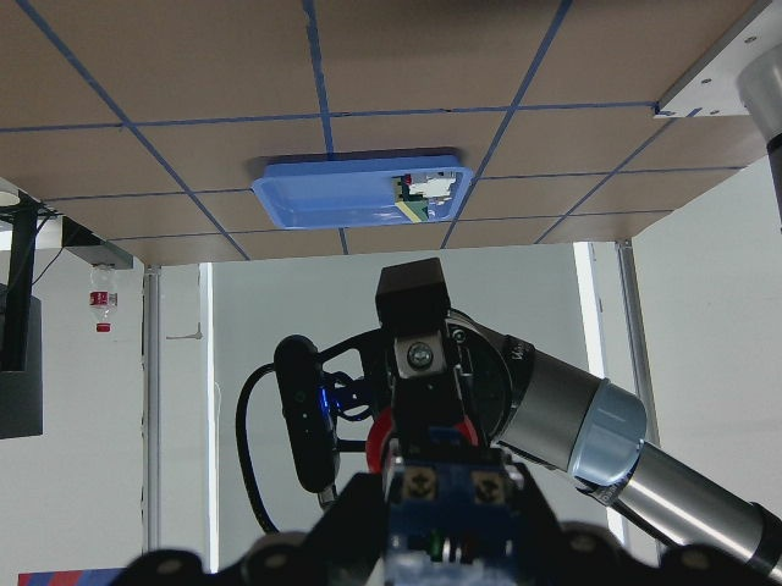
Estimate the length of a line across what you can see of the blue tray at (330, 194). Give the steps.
Physical size ≈ 33.1 cm
Opposite edges: (260, 198), (467, 187)
Size in the image = √((467 − 260)² + (198 − 187)²) = 207 px
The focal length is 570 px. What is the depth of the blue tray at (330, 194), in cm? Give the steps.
Distance = focal length × physical size / size in the image = 570 × 33.1 / 207 = 91.1 cm
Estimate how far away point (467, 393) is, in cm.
22.0
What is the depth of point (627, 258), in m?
1.44
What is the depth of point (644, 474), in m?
0.50
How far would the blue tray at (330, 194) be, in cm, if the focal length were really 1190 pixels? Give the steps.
Distance = focal length × physical size / size in the image = 1190 × 33.1 / 207 = 190.3 cm
